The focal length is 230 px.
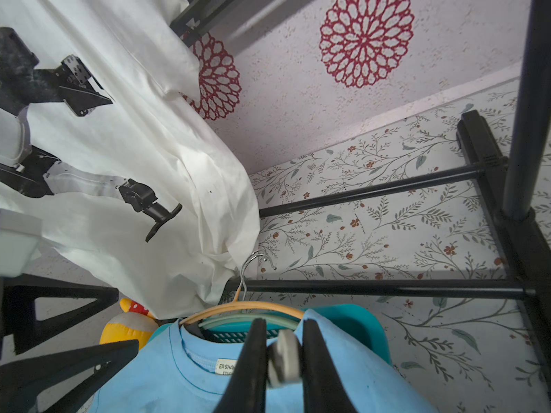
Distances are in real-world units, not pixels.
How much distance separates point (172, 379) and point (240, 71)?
53.8 centimetres

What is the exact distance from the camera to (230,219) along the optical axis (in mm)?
436

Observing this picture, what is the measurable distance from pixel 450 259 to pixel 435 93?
35.9 centimetres

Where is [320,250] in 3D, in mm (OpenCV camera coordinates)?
(83, 74, 416)

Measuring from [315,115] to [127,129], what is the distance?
0.398 meters

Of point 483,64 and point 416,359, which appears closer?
point 416,359

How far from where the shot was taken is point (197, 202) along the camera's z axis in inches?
16.82

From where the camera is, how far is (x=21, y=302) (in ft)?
0.586

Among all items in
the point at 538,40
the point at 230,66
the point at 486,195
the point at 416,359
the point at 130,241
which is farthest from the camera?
the point at 230,66

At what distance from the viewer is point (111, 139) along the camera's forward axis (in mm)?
356

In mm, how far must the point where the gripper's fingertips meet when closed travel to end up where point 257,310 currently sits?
209

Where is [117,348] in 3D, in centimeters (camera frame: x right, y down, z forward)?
(-11.2, 9.4, 17.1)

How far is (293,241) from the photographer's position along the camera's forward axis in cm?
46.5

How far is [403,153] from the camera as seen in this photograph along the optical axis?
1.431 feet

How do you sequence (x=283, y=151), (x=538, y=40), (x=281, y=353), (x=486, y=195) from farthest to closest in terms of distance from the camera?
(x=283, y=151) > (x=486, y=195) > (x=538, y=40) > (x=281, y=353)

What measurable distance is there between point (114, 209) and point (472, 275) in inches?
20.96

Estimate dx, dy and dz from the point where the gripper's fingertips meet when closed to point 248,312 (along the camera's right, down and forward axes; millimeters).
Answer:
(-37, 74, 195)

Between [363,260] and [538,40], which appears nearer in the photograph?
[538,40]

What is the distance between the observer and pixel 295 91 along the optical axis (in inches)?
20.96

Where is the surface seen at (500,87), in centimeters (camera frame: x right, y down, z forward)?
(40.9, -20.2, 39.7)

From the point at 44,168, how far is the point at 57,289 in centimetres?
22.5

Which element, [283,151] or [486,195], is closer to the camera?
[486,195]

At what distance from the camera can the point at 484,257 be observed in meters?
0.276

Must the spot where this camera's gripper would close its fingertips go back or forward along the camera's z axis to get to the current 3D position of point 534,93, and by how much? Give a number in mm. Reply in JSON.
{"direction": "forward", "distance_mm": 60}

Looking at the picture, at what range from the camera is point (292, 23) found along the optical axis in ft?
1.436

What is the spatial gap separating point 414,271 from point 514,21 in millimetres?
435

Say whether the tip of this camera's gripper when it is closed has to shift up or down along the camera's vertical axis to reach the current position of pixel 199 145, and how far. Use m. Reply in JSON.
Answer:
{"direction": "up", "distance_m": 0.136}
